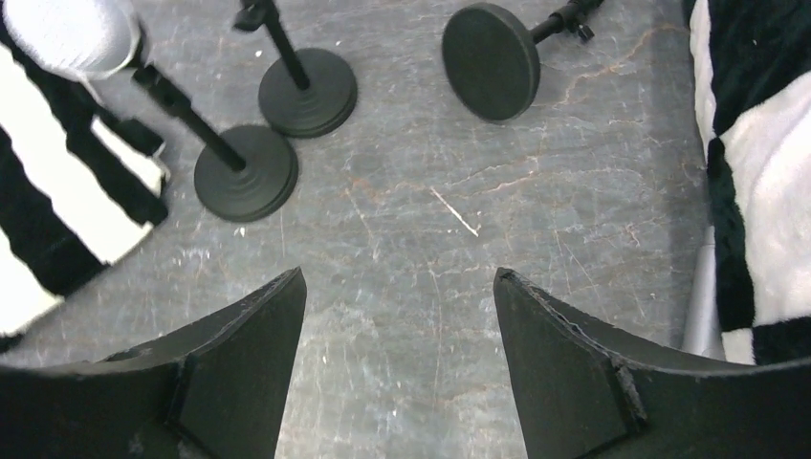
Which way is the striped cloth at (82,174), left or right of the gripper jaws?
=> Left for the striped cloth at (82,174).
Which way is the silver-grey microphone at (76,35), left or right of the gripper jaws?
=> Left for the silver-grey microphone at (76,35).
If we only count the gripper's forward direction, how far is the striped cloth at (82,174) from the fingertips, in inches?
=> 9.0 inches more.
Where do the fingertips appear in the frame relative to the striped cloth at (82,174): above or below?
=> In the frame, the fingertips are below the striped cloth at (82,174).
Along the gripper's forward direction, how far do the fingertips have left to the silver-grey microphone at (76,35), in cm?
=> Approximately 10.6 centimetres.
